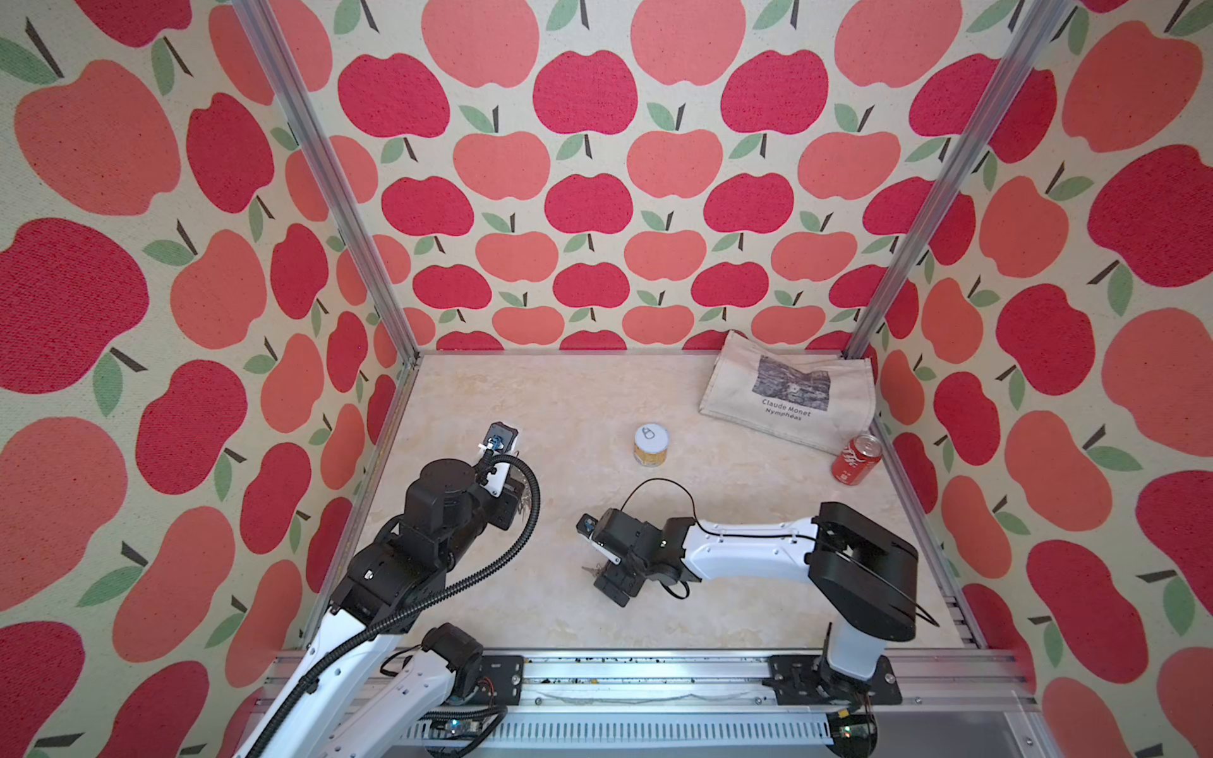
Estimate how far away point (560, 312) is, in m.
1.194
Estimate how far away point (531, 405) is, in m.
1.131
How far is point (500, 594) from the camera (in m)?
0.849
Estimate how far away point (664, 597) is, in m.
0.841
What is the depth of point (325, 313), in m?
0.922
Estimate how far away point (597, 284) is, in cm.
112.7
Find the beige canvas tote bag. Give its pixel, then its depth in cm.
(742, 385), 106.0 cm
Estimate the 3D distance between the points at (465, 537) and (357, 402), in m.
0.653
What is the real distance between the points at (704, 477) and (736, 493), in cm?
7.4
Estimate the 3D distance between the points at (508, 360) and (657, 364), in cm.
39.9
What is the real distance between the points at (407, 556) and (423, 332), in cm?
87.7
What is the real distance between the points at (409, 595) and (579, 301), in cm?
84.3
